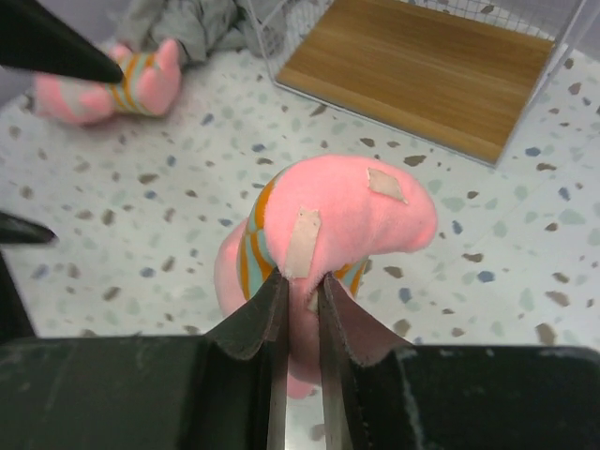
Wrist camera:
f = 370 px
The camera sees pixel column 226, row 229 at a depth of 0.420 m.
Of pixel column 478, row 336 and pixel column 275, row 259, the one with the larger depth is pixel column 478, row 336.
The estimated distance from pixel column 275, row 259 to pixel column 465, row 321 is 0.277 m.
As for pixel column 401, row 57 and pixel column 491, row 228, the farther away is pixel column 401, row 57.
